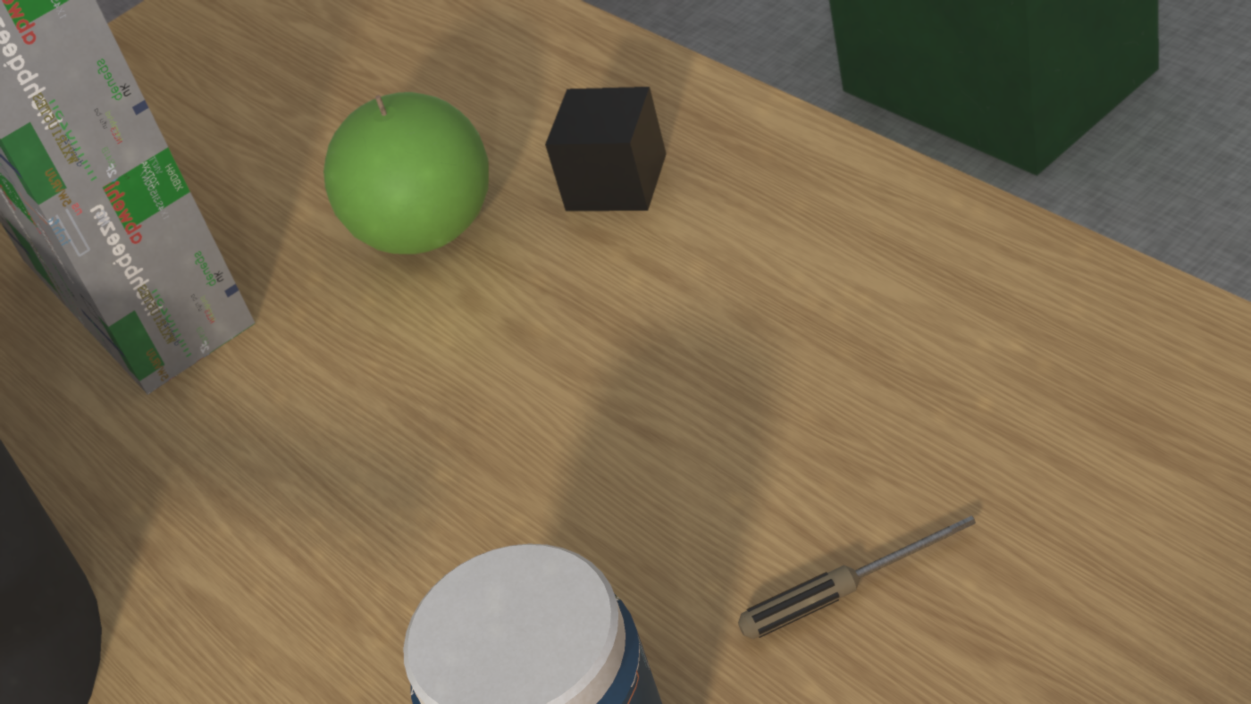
[request] Measure the straight-line distance from the screwdriver near column 827, row 589 to the block near column 606, row 149. I need it in mm.
[reply] about 264 mm
[request] Tell me how much more distant the spot at pixel column 855, row 273 is than the spot at pixel column 9, row 528. I need it in mm.
[reply] about 130 mm
[request] The screwdriver near column 827, row 589 — depth (mm)?
[reply] about 676 mm
[request] Would you say the block near column 606, row 149 sits under 1000 mm away from the camera? (Y/N)
[reply] Y
[request] How far back from the lens is the spot at pixel column 323, row 124 (mm)?
[reply] about 976 mm
[request] From this vantage point, how far off is the spot at pixel column 344, row 103 (mm)?
[reply] about 986 mm
[request] Please identify which of the spot at pixel column 26, row 425 and the spot at pixel column 67, row 559 is nearest the camera.
[reply] the spot at pixel column 67, row 559
